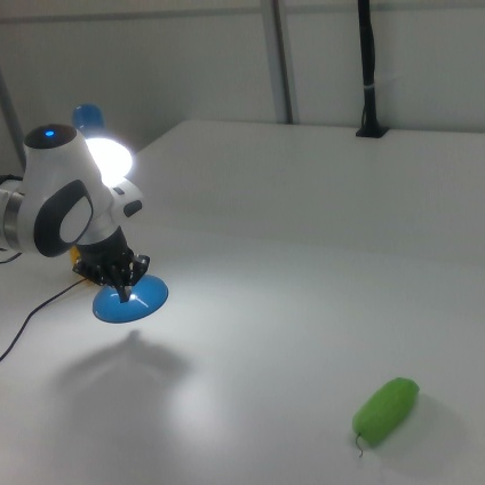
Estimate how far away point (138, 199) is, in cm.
106.4
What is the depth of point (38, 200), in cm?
89.8
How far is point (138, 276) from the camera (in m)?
1.144
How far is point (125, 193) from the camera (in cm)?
106.0
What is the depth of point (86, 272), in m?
1.149
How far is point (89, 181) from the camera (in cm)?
97.1
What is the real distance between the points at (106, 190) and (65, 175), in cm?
10.4
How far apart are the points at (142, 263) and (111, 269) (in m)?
0.050
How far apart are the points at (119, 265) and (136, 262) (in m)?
0.028
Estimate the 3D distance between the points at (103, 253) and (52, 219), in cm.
17.8
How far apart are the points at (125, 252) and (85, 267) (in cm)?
9.0
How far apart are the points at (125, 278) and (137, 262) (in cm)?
5.7
